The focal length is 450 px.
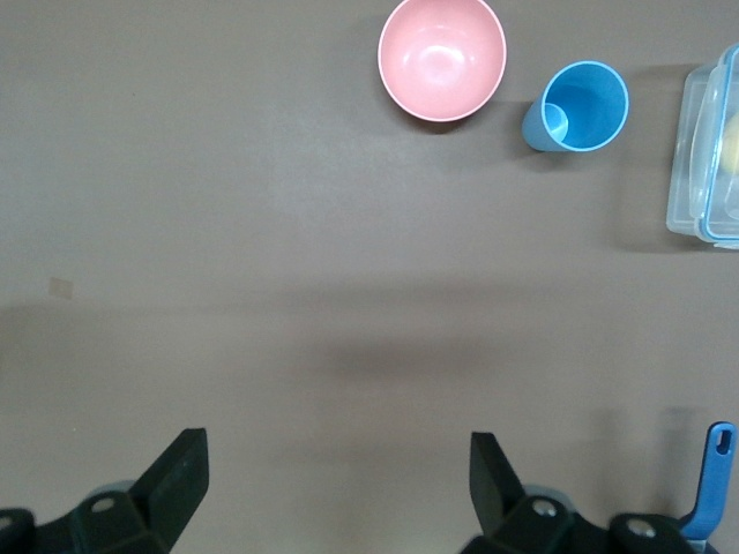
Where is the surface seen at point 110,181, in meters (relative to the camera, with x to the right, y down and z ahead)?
(-0.323, -0.120, 0.545)

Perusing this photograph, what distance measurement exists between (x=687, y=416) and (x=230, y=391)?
601 mm

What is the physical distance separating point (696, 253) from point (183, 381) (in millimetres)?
672

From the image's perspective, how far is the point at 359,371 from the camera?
0.578 m

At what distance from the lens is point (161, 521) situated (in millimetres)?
117

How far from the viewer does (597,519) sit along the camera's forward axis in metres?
0.606

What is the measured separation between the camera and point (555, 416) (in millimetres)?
584

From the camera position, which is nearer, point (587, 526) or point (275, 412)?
point (587, 526)

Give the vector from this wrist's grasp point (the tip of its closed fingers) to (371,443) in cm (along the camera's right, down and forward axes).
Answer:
(0.9, 16.0, 43.0)

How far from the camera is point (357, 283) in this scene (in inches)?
22.05

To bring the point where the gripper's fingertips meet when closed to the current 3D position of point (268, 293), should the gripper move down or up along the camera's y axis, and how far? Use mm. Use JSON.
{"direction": "up", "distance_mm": 41}

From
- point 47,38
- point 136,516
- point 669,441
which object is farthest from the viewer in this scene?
point 669,441

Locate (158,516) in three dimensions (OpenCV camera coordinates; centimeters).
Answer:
(-5.6, 6.2, 11.6)

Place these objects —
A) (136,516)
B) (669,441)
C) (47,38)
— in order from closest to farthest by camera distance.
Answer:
(136,516)
(47,38)
(669,441)

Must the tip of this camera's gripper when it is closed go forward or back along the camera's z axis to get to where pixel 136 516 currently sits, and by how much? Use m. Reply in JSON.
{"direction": "back", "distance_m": 0.059}

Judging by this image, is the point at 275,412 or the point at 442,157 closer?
the point at 442,157

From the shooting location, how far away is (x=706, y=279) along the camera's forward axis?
21.77 inches

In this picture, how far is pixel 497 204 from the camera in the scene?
0.543 m

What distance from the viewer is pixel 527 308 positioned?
22.13 inches

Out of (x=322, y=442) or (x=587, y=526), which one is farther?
(x=322, y=442)

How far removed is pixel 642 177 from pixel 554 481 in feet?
1.346

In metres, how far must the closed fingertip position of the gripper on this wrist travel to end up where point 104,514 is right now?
0.080

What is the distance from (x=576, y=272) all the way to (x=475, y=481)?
474 millimetres

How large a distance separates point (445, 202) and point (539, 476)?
0.388m

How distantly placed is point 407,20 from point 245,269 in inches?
13.45

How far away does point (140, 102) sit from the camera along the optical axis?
53.0 centimetres

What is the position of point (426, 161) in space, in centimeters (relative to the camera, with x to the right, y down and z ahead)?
(6.5, -14.2, 53.6)
